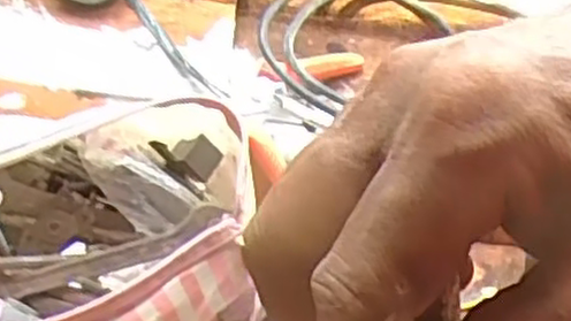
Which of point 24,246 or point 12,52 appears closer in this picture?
point 24,246

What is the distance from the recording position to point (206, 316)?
453mm

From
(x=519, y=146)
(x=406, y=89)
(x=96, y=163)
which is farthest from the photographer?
(x=96, y=163)

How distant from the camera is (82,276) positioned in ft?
1.528

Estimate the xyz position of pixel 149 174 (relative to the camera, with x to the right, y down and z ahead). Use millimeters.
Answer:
(-74, 8, 478)

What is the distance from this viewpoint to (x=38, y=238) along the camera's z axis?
49.4 cm

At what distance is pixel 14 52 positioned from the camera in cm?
61.2

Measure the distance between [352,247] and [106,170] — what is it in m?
0.312

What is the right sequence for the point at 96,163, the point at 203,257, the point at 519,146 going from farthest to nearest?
1. the point at 96,163
2. the point at 203,257
3. the point at 519,146

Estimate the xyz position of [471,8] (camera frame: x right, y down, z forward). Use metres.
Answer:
(0.145, -0.119, 0.657)

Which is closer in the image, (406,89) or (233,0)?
(406,89)

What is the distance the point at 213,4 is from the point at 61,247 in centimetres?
23.9

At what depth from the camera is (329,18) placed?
2.189 feet

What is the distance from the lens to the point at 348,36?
26.03 inches

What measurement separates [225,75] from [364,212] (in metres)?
0.415

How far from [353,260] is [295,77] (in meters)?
0.398

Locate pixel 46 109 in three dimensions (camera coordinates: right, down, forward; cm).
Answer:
(-14.3, -3.0, 53.5)

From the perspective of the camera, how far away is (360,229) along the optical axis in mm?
186

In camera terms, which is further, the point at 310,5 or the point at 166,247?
the point at 310,5

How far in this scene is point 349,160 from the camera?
0.201m

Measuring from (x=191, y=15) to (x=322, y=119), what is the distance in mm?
147

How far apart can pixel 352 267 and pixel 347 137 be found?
0.035m

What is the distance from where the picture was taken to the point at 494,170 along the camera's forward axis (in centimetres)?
17.4
